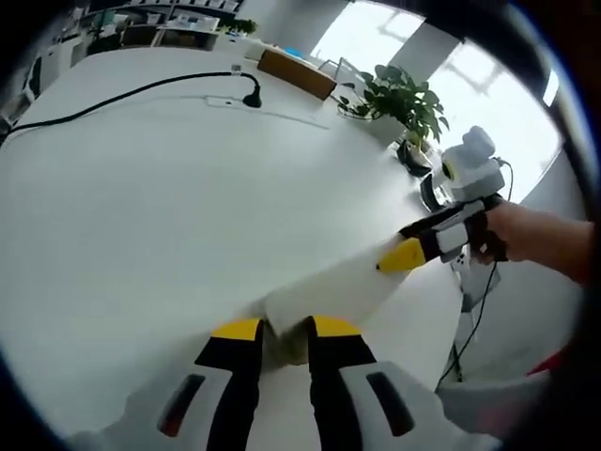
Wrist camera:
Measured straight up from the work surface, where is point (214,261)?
0.0 inches

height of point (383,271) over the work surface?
1.1 inches

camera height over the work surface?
5.7 inches

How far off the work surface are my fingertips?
1.1 inches

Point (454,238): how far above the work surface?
4.4 inches

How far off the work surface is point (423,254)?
3.0 inches

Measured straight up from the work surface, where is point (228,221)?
0.0 inches

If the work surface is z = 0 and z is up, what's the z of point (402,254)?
2.2 inches

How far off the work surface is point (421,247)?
3.0 inches

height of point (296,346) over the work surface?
1.4 inches

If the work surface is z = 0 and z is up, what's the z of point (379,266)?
1.1 inches

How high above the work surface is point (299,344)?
1.4 inches

